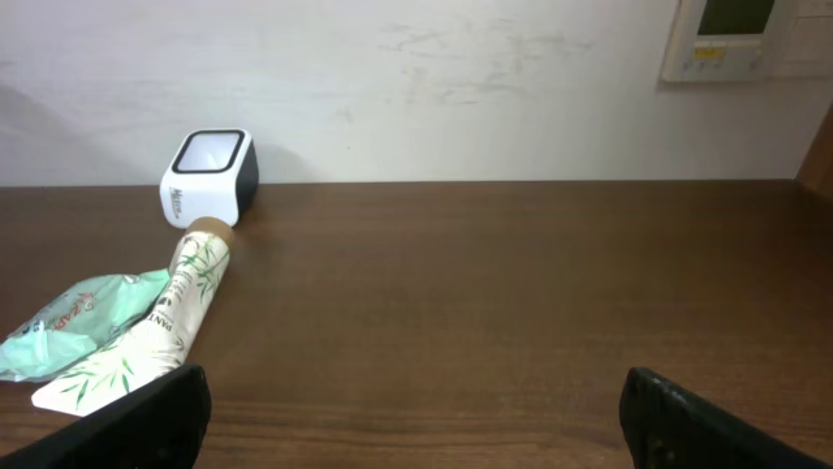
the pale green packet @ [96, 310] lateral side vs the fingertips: Left
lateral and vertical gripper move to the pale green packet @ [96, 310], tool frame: 245 mm to the left and 118 mm down
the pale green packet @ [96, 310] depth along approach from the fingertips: 195 mm
